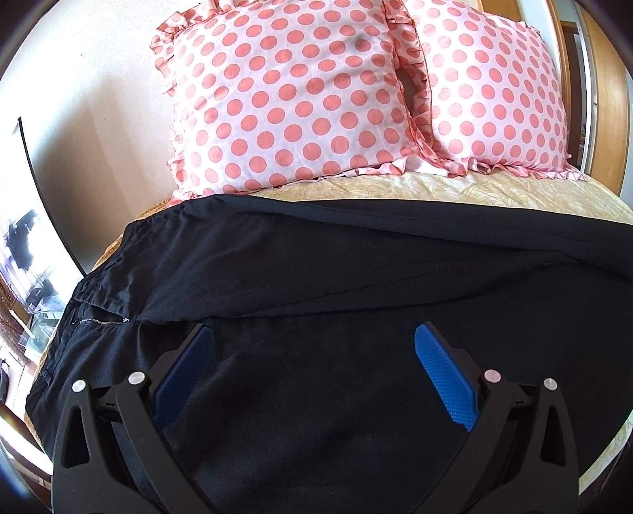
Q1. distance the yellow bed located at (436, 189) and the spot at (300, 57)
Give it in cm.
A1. I get 28.8 cm.

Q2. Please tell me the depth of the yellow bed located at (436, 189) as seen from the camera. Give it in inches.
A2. Depth: 11.6 in.

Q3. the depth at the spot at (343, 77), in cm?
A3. Roughly 29.8 cm.

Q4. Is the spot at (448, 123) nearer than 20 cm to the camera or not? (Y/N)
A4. N

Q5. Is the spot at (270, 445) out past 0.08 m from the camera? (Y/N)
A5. Y

